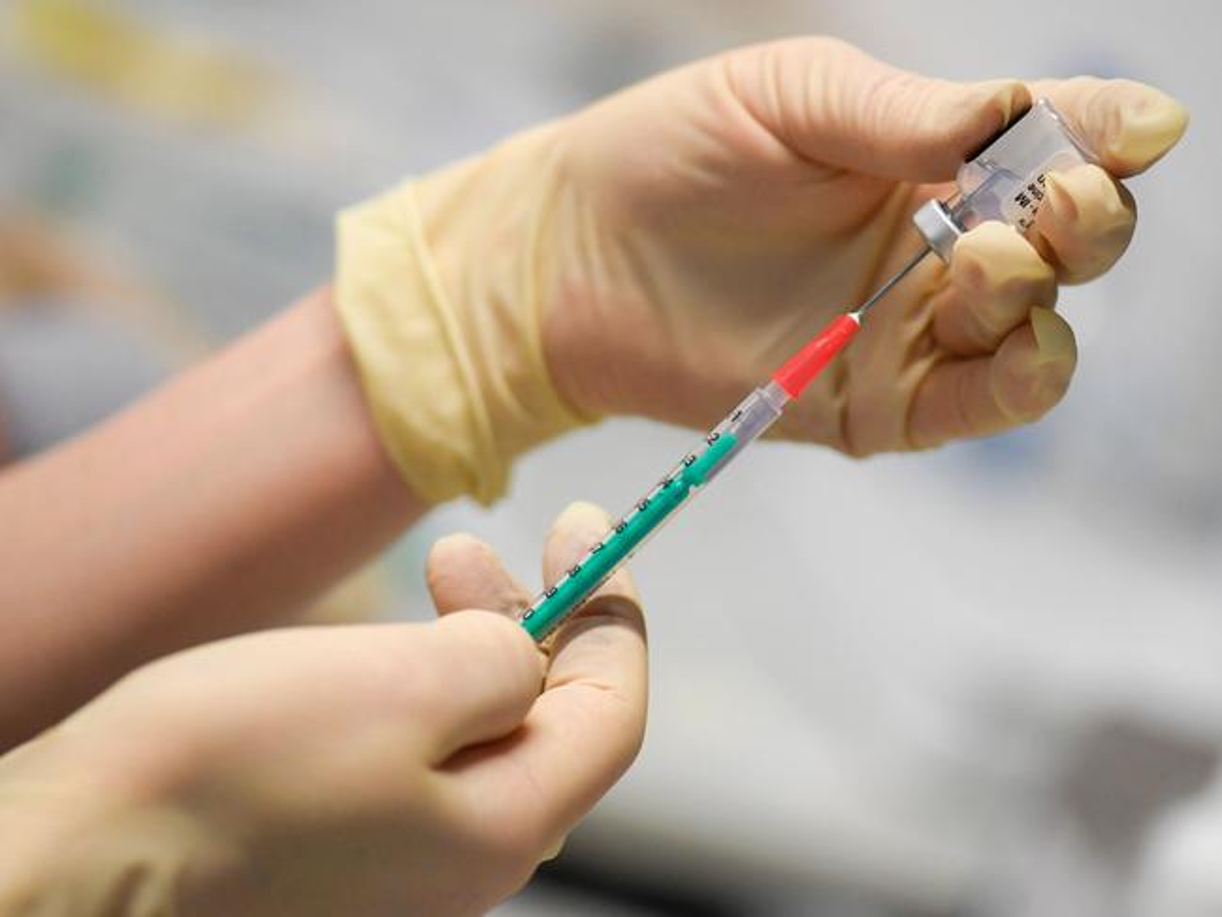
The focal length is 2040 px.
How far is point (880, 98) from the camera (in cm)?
37.4
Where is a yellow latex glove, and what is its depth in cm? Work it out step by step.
Location: (731, 264)
Edge pixels: (347, 324), (1183, 128)
Size in the image = sqrt((1183 - 347)^2 + (324 - 128)^2) = 859 px
Physical size ≈ 17.6 cm
Depth = focal length * physical size / size in the image = 2040 * 17.6 / 859 = 41.8 cm
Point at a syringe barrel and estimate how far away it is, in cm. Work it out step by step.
Location: (654, 509)
Edge pixels: (528, 631), (782, 388)
Size in the image = sqrt((782 - 528)^2 + (631 - 388)^2) = 352 px
Physical size ≈ 6.1 cm
Depth = focal length * physical size / size in the image = 2040 * 6.1 / 352 = 35.4 cm
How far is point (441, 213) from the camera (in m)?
0.47
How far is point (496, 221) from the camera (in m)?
0.46
